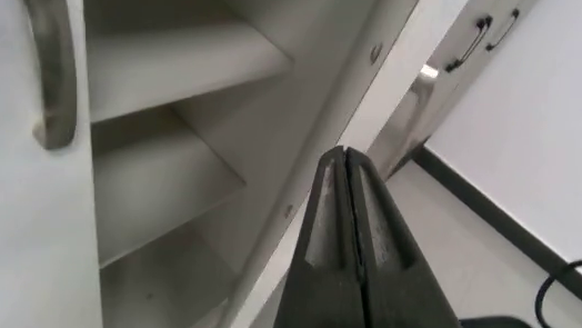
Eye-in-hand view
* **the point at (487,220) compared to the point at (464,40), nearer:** point at (464,40)
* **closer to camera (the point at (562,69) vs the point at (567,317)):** point at (562,69)
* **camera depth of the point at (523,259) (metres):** 1.148
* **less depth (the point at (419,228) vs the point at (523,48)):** point at (523,48)
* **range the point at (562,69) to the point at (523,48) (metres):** 0.103
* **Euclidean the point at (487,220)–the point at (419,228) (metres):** 0.263
